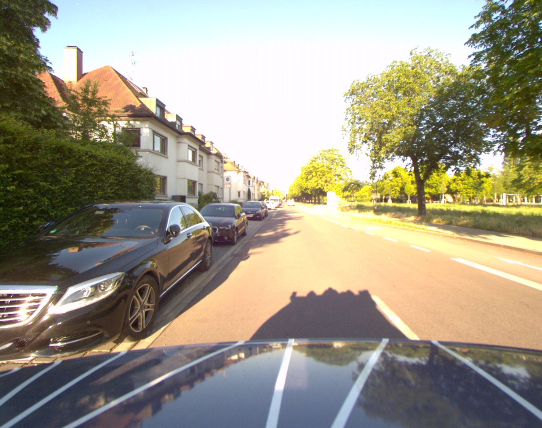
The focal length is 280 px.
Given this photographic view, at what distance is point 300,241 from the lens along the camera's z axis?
36.4 ft

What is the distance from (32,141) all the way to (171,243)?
5569 millimetres

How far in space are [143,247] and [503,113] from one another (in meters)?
11.5

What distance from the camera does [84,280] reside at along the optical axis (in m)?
2.92

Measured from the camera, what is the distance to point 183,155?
2376 centimetres

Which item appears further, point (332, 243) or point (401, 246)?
point (332, 243)

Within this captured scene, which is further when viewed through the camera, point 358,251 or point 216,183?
point 216,183

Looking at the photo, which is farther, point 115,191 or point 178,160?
point 178,160

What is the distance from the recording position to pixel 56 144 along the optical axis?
7465mm

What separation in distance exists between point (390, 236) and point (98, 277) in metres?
10.8

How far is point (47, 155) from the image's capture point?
290 inches

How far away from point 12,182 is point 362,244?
9.68m

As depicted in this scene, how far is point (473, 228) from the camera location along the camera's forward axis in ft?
39.3

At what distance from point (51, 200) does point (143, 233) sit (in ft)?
10.9

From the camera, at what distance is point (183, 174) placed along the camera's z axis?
78.3ft

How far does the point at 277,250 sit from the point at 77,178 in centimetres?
611

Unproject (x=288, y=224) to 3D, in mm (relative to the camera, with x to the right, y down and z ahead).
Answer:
(1276, 690, 18371)

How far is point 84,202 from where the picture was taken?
8.39 meters

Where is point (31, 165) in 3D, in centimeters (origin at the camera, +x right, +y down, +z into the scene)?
(-536, -111, 671)

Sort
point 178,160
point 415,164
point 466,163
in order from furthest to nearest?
point 178,160 → point 415,164 → point 466,163

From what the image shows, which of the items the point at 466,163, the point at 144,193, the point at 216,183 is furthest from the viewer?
the point at 216,183

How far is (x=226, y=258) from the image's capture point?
834cm

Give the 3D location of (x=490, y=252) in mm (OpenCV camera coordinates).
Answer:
(6288, 1110, 7529)
